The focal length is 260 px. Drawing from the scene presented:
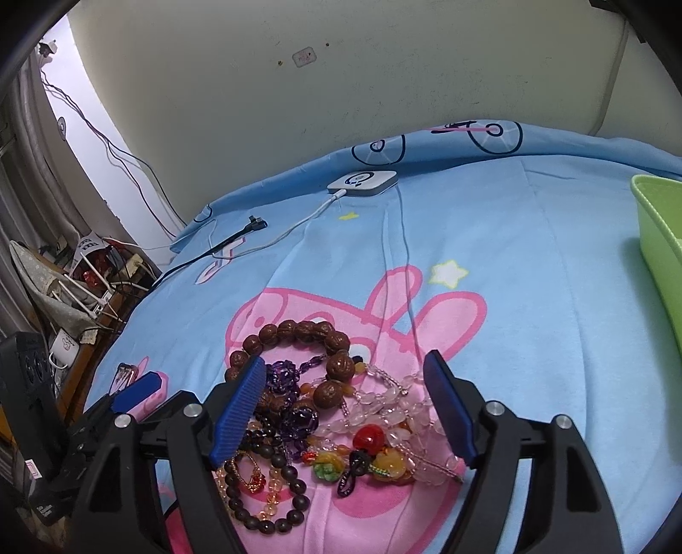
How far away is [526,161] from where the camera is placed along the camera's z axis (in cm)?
21.5

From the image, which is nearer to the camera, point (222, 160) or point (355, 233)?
point (355, 233)

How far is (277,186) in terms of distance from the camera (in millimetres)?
418

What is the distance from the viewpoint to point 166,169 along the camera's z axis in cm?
49.5

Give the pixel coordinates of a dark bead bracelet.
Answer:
[277, 512]

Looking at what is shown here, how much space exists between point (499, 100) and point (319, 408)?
1.221ft

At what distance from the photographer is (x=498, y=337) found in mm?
128

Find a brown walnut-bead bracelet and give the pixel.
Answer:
(299,331)

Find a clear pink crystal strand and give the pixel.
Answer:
[384, 405]

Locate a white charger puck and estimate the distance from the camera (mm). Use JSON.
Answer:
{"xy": [362, 183], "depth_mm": 318}

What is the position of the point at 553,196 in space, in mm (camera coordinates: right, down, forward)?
(202, -90, 177)

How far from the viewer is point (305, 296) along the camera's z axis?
0.22 m

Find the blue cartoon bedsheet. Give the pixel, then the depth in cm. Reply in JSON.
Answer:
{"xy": [533, 298], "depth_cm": 13.2}

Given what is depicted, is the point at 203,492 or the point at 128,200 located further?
the point at 128,200

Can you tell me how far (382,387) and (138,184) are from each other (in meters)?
0.78

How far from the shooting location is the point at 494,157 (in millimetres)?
241

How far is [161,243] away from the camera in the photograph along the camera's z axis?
604mm

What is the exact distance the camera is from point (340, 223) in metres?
0.29

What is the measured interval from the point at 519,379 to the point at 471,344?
0.04m

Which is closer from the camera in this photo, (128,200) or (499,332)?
(499,332)

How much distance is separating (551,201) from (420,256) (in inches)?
5.78

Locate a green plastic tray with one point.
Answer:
(661, 247)

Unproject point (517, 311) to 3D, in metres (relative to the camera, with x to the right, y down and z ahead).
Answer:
(0.105, 0.012, 0.132)
